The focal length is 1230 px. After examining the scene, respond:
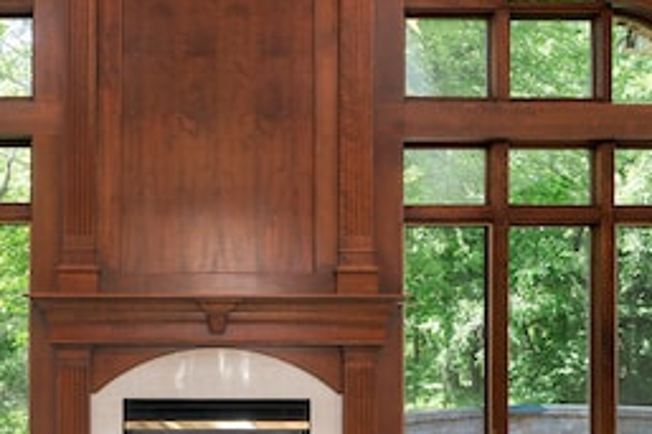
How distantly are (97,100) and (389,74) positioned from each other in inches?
61.7

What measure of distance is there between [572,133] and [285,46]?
63.9 inches

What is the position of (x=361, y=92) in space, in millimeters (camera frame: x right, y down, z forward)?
(183, -657, 6555)

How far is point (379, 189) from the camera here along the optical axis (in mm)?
6649

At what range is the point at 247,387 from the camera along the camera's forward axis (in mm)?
6483

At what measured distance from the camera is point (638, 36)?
23.1ft

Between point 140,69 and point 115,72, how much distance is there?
0.14m

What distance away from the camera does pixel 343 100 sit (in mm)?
6542

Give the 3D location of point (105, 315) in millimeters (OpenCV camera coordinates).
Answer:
(-1148, 515, 6336)

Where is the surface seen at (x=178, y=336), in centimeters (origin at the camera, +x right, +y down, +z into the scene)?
(-77, 62, 639)

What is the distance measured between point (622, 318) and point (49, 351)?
3126 millimetres

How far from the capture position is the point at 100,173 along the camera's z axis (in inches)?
253

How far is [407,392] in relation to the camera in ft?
22.0

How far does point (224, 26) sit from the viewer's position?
6546mm

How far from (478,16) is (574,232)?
1302mm

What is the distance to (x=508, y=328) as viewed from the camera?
684 centimetres

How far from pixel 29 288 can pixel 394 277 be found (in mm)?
1958

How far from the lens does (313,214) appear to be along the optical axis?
257 inches
